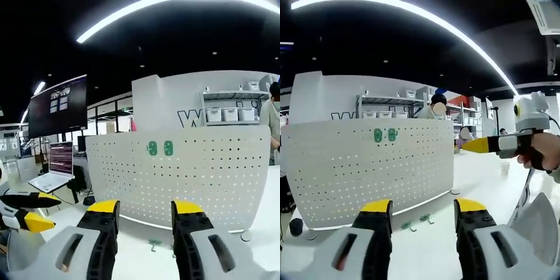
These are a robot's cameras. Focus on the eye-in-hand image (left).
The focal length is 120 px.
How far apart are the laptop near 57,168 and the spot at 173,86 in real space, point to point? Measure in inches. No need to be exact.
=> Around 114 inches, point to point.
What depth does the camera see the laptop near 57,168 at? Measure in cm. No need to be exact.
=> The camera is 76 centimeters from the laptop near 57,168.
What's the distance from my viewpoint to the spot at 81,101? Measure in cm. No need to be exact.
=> Around 65 centimeters.
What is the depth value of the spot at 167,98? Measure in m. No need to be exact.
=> The spot at 167,98 sits about 2.85 meters away.
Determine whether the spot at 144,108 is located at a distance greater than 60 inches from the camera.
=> Yes
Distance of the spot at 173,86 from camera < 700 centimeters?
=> Yes
